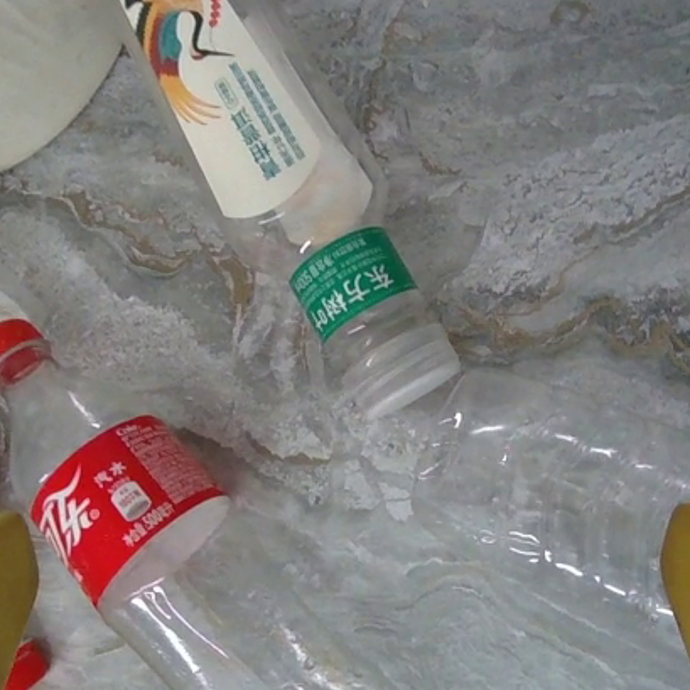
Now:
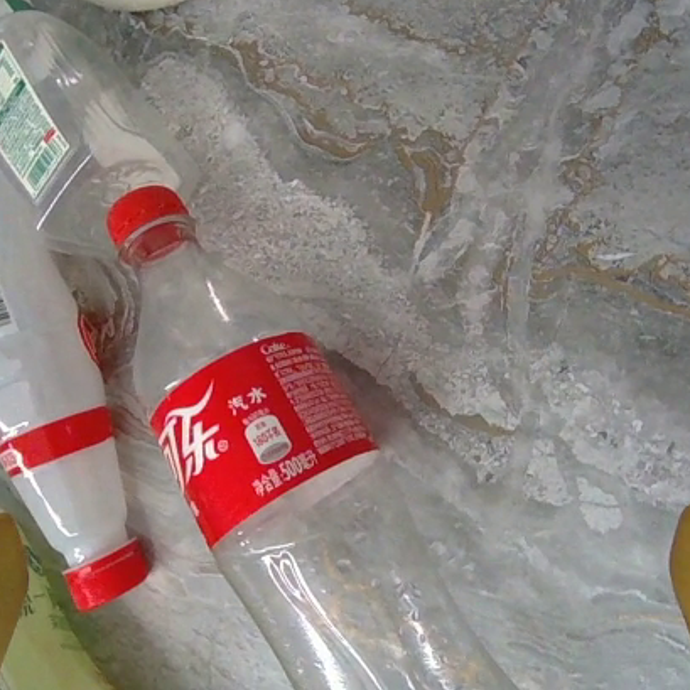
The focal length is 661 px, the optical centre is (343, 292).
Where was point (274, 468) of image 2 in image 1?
[138, 521]
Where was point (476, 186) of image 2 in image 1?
[271, 278]
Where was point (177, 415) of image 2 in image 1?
[53, 499]
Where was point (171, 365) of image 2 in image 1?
[43, 464]
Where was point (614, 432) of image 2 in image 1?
[398, 442]
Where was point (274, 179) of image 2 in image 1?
[114, 298]
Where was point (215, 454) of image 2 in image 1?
[89, 523]
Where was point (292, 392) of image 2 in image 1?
[146, 460]
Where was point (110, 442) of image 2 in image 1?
out of view
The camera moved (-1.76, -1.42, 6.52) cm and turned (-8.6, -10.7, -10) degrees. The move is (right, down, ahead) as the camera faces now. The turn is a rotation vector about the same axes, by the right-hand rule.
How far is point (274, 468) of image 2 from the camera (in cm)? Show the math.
Match in image 1: (138, 521)
Lens distortion: small
Without the rotation = (138, 521) rotated by (8.6, 10.7, 10) degrees = (247, 382)
Disparity in y = 382 - 468 = -86 px
Pixels from centre = 382 - 292 = 90 px
Depth = (focal length * move down - pixels from centre * move ahead) / disparity = (661 * (-1.42) - 90 * 6.52) / (-86) = (-938.62 - 586.8) / (-86) = -1525.42 / (-86) = 17.7 cm
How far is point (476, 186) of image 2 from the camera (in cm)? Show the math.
Match in image 1: (271, 278)
Lens distortion: small
Without the rotation = (271, 278) rotated by (8.6, 10.7, 10) degrees = (407, 176)
Disparity in x = 407 - 476 = -69 px
Pixels from centre = 407 - 343 = 64 px
Depth = (focal length * move right - pixels from centre * move ahead) / disparity = (661 * (-1.76) - 64 * 6.52) / (-69) = (-1163.36 - 417.28) / (-69) = -1580.64 / (-69) = 22.9 cm
